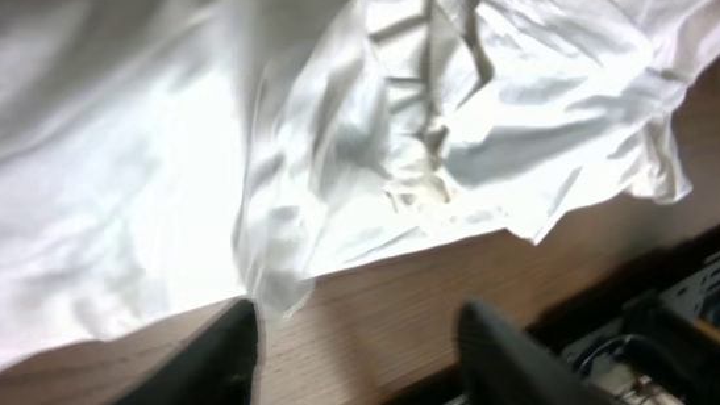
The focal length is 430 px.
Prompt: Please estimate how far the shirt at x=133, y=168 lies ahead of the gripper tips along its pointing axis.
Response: 6.9 cm

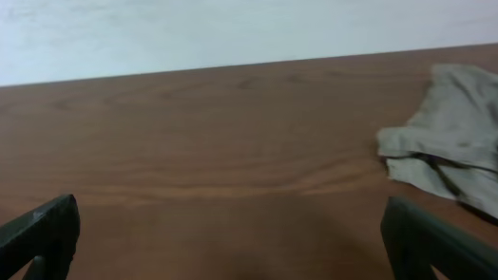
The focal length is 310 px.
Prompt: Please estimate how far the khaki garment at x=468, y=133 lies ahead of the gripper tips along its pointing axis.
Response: 18.5 cm

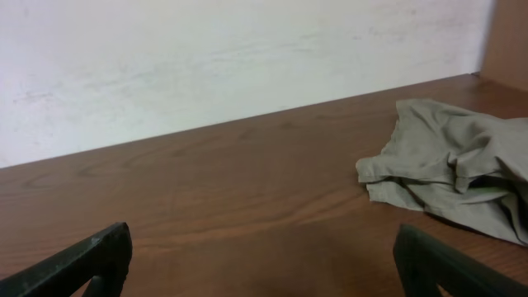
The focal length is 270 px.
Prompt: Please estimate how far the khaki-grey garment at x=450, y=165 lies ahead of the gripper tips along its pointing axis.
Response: 16.7 cm

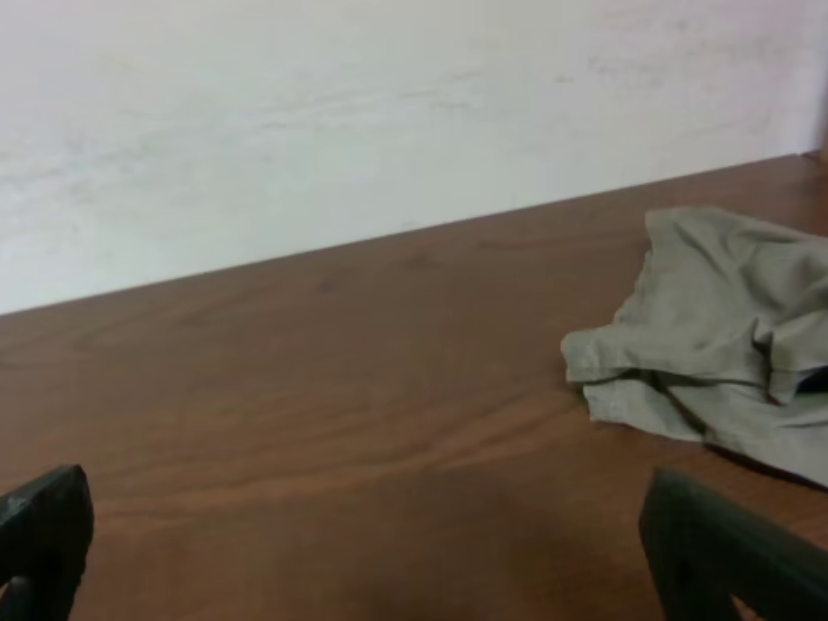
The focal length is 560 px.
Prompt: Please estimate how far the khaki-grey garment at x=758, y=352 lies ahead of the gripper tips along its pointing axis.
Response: 16.9 cm

